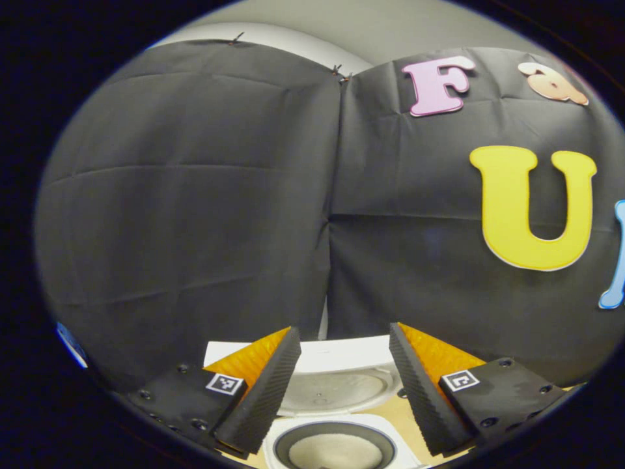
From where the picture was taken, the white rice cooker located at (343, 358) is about 17 cm away.
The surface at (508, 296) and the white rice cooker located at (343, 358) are 47 cm apart.
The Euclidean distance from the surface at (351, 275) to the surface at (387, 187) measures 38 cm.
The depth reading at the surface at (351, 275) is 74 cm.
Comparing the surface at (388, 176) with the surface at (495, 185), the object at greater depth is the surface at (388, 176).
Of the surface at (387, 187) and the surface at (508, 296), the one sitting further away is the surface at (387, 187).
